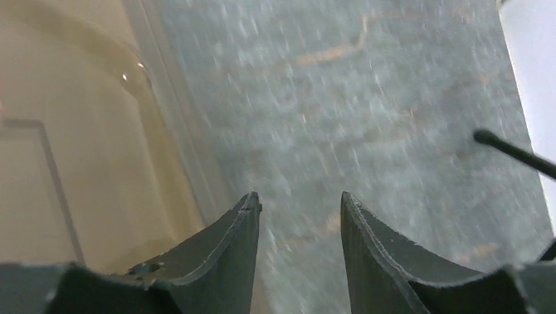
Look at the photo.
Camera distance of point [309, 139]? ~34.8cm
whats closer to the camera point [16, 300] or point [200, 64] point [16, 300]
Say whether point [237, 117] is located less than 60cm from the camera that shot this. yes
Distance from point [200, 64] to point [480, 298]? ~33.9cm
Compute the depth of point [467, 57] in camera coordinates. ~42.5cm
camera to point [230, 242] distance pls ~9.2cm
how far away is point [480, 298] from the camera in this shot ~3.6cm
